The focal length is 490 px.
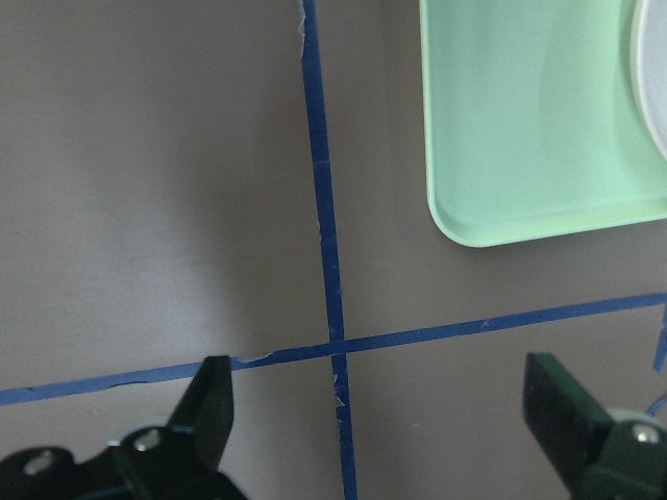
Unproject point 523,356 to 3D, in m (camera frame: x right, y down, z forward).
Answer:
(0.127, 0.076, 0.340)

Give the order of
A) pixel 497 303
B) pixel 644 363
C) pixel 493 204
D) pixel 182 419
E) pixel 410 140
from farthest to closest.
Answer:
pixel 644 363, pixel 497 303, pixel 493 204, pixel 410 140, pixel 182 419

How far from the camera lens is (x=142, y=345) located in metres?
0.294

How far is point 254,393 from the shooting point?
31.7 cm

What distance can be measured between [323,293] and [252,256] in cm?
4.9

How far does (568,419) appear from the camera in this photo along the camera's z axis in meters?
0.115

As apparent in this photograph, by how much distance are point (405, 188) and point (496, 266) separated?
0.082m

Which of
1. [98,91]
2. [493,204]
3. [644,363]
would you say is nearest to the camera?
[98,91]

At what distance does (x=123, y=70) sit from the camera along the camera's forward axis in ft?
0.788

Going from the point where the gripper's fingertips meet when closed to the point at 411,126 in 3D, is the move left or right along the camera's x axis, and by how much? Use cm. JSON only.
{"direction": "right", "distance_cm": 2.7}

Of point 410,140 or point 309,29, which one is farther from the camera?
point 410,140

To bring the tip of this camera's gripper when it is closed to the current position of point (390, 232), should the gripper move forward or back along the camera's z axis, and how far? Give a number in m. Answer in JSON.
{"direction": "forward", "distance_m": 0.133}

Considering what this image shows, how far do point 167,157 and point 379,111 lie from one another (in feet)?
0.382

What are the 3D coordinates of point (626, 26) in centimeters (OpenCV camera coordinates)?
(15.8, -12.3, 26.9)

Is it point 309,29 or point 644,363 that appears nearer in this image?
point 309,29

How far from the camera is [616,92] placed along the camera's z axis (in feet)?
0.924

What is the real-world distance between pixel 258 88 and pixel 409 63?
0.080m

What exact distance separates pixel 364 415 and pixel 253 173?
18.3 cm

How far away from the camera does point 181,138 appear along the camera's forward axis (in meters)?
0.255

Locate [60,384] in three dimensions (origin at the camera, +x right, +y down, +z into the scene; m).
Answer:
(-0.170, 0.083, 0.295)

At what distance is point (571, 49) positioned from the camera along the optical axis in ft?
0.883

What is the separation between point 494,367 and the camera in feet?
1.115

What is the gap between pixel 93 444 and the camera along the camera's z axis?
31.3cm

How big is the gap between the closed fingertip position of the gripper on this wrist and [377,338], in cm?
15.9

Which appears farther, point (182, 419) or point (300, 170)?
point (300, 170)

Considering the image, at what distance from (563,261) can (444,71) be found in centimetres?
14.8

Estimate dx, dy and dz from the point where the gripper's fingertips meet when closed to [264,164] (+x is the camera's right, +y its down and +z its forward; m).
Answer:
(-0.054, -0.085, 0.107)
